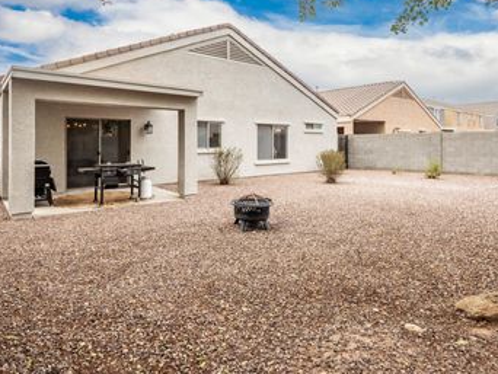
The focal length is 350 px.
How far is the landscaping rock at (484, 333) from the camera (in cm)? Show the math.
Edge pixels: (469, 329), (496, 336)
Real size ≈ 21.9 cm
Apparent size = √((496 − 469)² + (336 − 329)²) = 28 px
Depth = focal length × real size ÷ apparent size = 350 × 21.9 ÷ 28 = 273.7 cm
